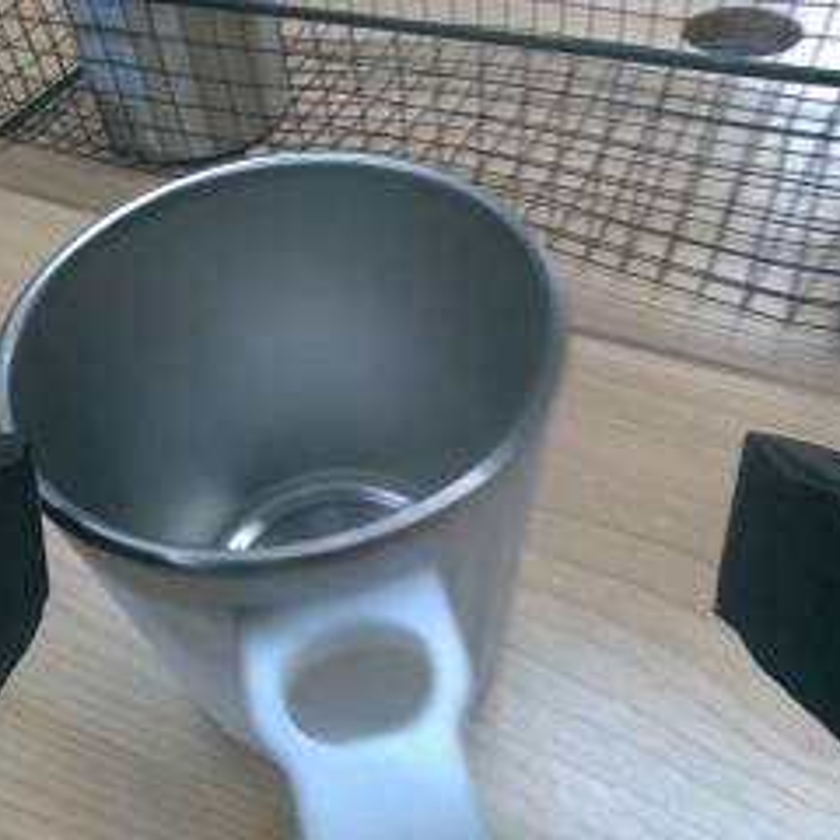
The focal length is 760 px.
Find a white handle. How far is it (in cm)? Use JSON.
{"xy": [358, 680], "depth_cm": 9.9}
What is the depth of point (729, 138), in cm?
29.4
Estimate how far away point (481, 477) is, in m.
0.091
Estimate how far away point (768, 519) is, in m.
0.080
